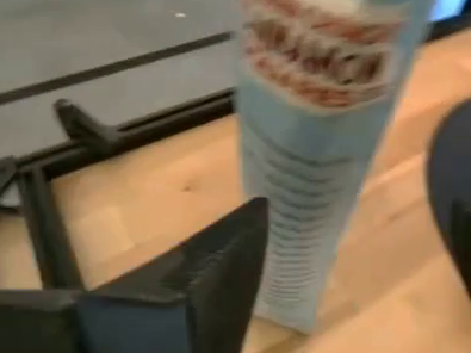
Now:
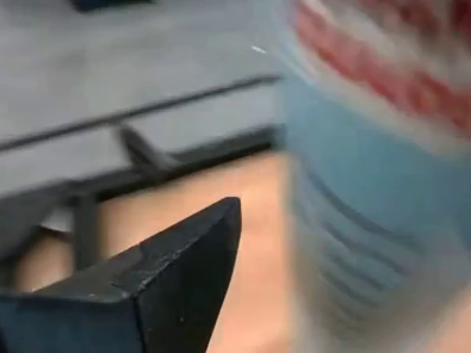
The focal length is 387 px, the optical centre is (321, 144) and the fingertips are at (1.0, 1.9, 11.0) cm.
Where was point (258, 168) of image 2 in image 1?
[203, 135]
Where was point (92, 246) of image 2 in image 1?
[53, 219]
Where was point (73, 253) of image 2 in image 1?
[33, 226]
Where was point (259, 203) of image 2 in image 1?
[207, 163]
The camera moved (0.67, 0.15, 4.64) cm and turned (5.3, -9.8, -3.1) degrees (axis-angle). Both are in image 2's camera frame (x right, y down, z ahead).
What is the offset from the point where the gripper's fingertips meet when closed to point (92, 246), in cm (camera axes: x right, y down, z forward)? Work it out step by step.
Match in image 1: (53, 219)
Lens distortion: small
Without the rotation = (53, 219) rotated by (-5.3, 9.8, 3.1) degrees = (133, 236)
Disparity in x = 133 − 92 = 41 px
Pixels from centre = 133 − 321 = -188 px
Depth = (focal length × move right − pixels from centre × move ahead) / disparity = (387 × 0.67 − (-188) × 4.64) / 41 = (259.29 − (-872.32)) / 41 = 1131.61 / 41 = 27.6 cm
Right of the camera ≈ -16.6 cm
Down from the camera ≈ 7.3 cm
From the fingertips = (right, down, depth) − fingertips = (-16.6, 7.3, 27.6) − (1.0, 1.9, 11.0) = (-17.6, 5.4, 16.6) cm
Between the fingers? no
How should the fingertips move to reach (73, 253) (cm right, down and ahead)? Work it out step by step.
Match in image 1: (33, 226)
Lens distortion: small
Without the rotation = (33, 226) rotated by (-5.3, 9.8, 3.1) degrees = (116, 241)
Disparity in x = 116 − 73 = 43 px
Pixels from centre = 116 − 321 = -205 px
Depth = (focal length × move right − pixels from centre × move ahead) / disparity = (387 × 0.67 − (-205) × 4.64) / 43 = (259.29 − (-951.2)) / 43 = 1210.49 / 43 = 28.2 cm
Right of the camera ≈ -18.4 cm
Down from the camera ≈ 8.0 cm
From the fingertips = (right, down, depth) − fingertips = (-18.4, 8.0, 28.2) − (1.0, 1.9, 11.0) = (-19.4, 6.1, 17.2) cm
Between the fingers? no
